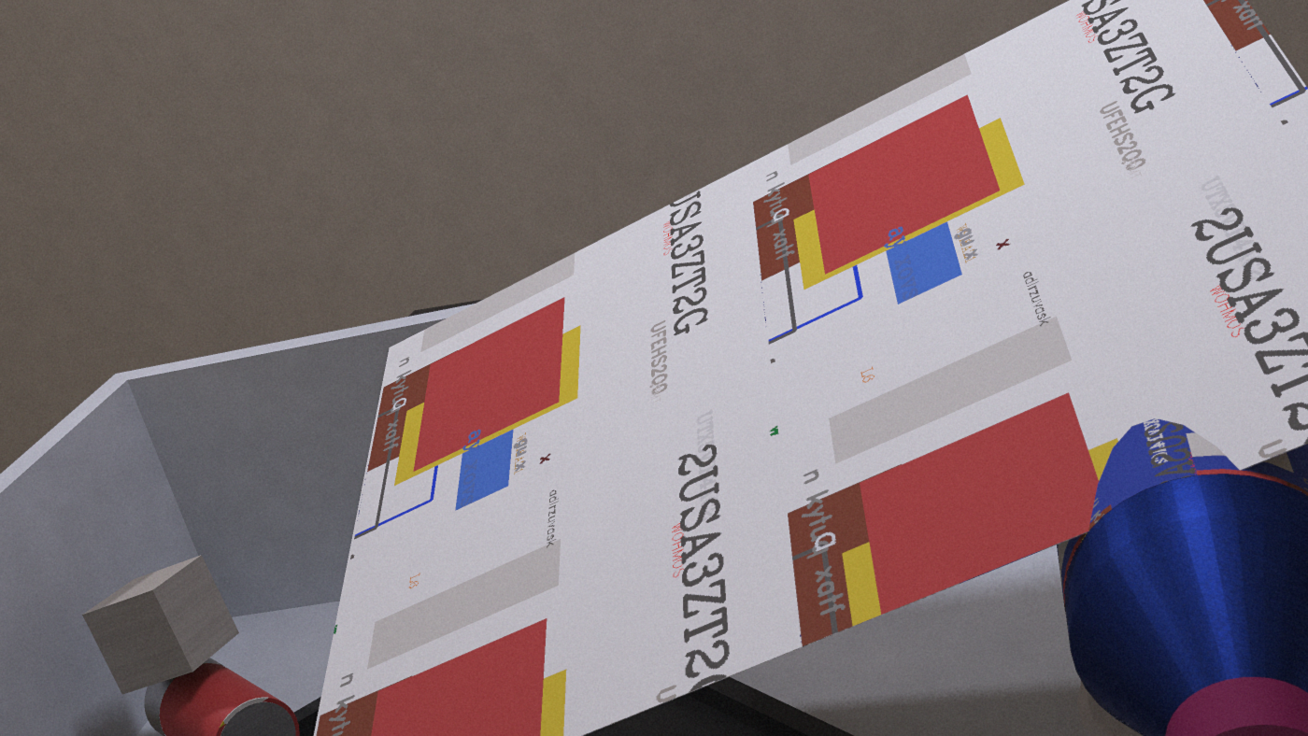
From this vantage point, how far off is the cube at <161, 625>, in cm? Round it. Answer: 58 cm.
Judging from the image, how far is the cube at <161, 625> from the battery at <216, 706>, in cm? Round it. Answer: 3 cm.
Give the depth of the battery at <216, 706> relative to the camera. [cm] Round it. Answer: 57 cm.
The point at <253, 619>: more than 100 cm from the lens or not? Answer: No.
